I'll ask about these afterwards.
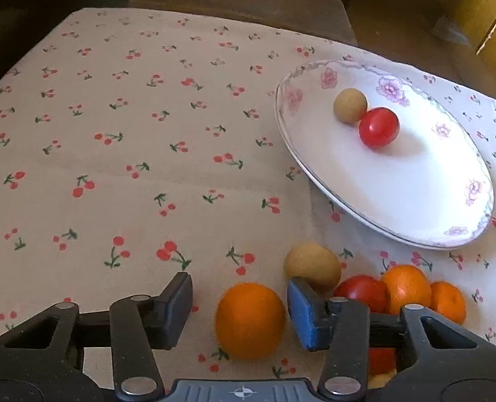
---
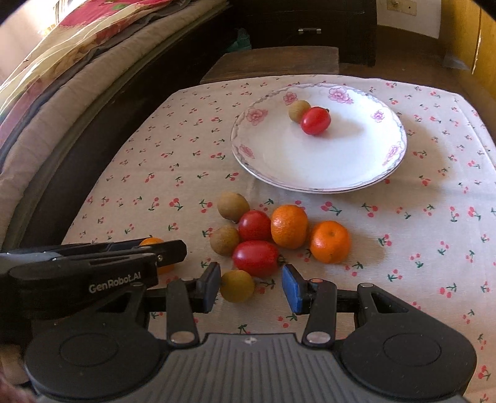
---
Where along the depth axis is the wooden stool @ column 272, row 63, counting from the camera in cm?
Roughly 38.4 cm
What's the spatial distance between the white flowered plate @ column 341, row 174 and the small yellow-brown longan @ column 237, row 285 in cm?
Roughly 14.6 cm
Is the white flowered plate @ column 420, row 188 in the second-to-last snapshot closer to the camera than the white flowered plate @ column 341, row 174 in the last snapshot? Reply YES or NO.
NO
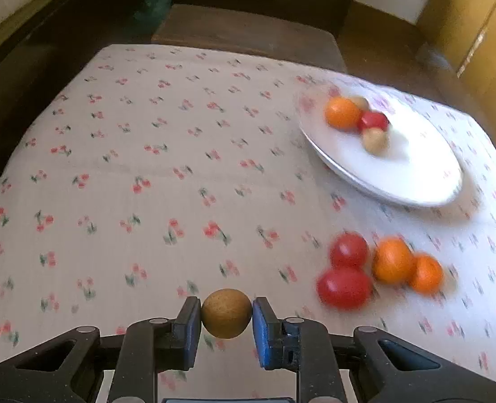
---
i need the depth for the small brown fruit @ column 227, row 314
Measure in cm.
Roughly 13.6 cm
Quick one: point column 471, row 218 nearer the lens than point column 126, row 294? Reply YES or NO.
NO
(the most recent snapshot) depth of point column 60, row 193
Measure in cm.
Roughly 21.9 cm
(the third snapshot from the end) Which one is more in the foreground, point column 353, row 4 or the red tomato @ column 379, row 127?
The red tomato @ column 379, row 127
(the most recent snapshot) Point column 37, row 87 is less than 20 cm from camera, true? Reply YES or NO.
NO
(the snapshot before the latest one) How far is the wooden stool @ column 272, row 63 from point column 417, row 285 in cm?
Roughly 43.9 cm
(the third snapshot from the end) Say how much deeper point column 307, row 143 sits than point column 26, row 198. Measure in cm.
Roughly 6.5 cm
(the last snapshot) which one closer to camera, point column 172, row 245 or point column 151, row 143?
Point column 172, row 245
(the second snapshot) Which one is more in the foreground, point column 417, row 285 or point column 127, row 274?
Point column 127, row 274
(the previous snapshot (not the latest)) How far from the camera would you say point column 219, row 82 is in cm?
Roughly 39.0 cm
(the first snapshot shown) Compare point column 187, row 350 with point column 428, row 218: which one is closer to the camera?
Point column 187, row 350
